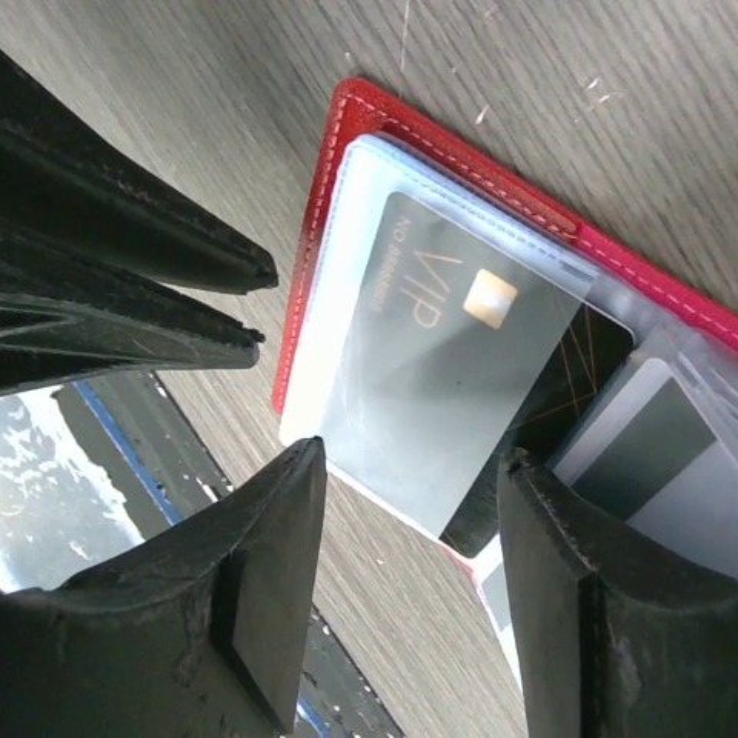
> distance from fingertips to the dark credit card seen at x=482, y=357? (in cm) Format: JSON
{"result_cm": 3.0}
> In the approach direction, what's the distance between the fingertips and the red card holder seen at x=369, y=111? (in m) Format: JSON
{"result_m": 0.046}
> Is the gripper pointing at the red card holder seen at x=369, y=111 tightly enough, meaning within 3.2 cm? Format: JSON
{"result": false}
